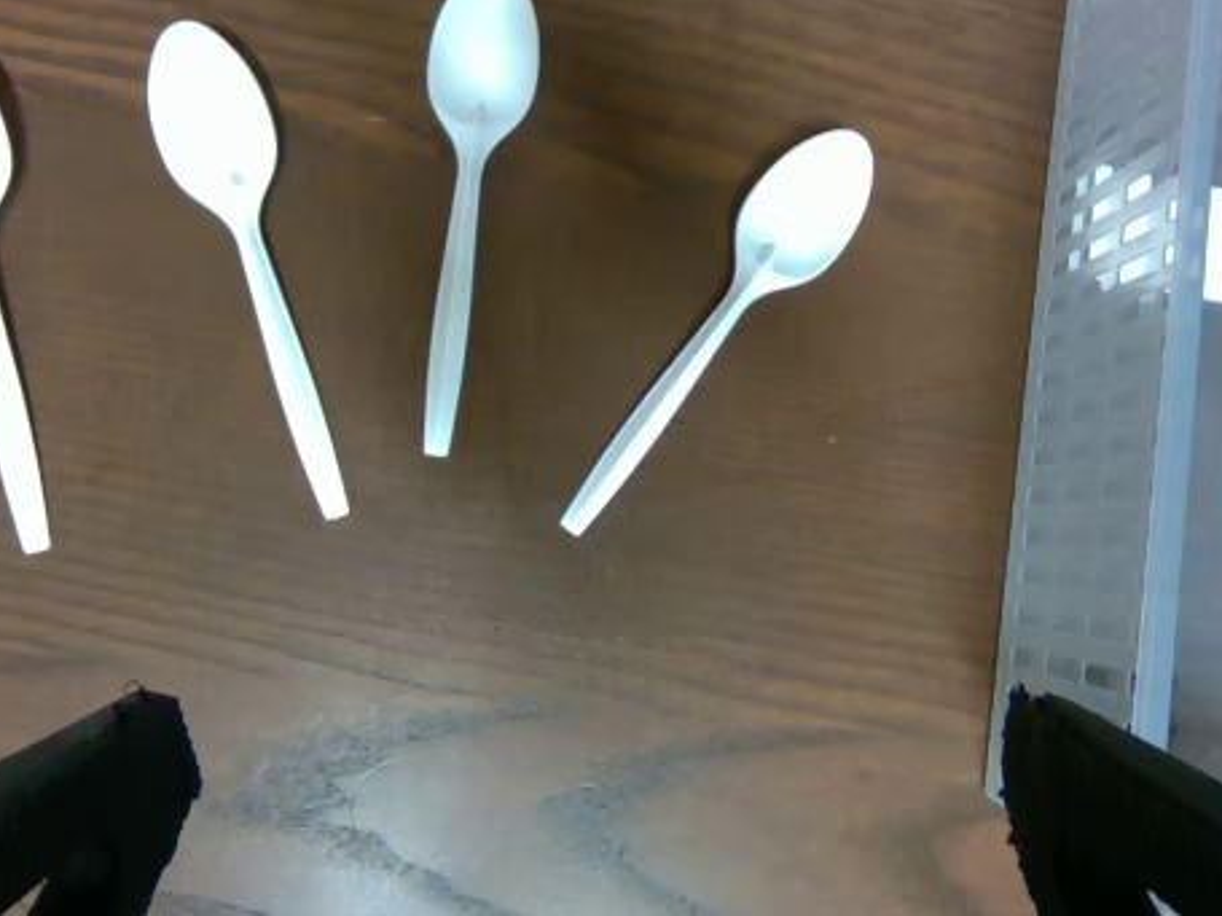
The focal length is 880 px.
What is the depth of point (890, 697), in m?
0.298
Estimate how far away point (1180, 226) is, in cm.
23.7
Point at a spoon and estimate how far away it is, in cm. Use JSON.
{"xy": [804, 208], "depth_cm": 30.4}
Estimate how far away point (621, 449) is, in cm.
29.7
